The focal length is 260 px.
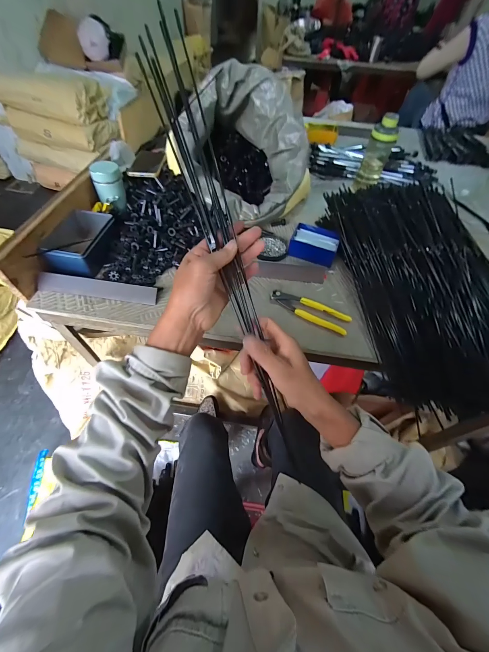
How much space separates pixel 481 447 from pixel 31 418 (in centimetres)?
198.9

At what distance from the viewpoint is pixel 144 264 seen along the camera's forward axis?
576 mm

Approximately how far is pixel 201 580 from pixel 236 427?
0.925 meters

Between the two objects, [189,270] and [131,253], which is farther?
[131,253]

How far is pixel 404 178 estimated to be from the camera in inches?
34.74

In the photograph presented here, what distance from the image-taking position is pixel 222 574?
358mm

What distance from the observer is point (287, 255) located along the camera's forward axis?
641 mm

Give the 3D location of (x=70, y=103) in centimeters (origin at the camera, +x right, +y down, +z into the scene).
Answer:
(-127.4, -163.1, 192.0)

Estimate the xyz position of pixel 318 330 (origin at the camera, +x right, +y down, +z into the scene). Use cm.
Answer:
(14.4, 0.9, 50.8)

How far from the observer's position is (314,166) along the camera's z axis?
919mm

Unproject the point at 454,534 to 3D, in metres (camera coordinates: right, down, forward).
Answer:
(0.198, 0.196, 0.247)

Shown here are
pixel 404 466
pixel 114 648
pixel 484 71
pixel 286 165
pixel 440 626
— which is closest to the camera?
pixel 114 648

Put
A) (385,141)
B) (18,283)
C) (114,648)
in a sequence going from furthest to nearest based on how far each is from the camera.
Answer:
(385,141) > (18,283) > (114,648)

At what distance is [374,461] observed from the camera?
0.295m

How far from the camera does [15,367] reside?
4.420ft

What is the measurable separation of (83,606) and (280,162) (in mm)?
776

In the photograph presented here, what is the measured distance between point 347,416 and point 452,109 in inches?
109.09

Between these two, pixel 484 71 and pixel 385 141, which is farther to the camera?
pixel 484 71

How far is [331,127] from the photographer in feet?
3.549

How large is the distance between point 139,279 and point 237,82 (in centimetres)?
51.8

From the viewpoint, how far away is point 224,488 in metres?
0.541

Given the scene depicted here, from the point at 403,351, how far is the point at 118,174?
0.758 m

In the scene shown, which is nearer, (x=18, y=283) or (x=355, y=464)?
(x=355, y=464)
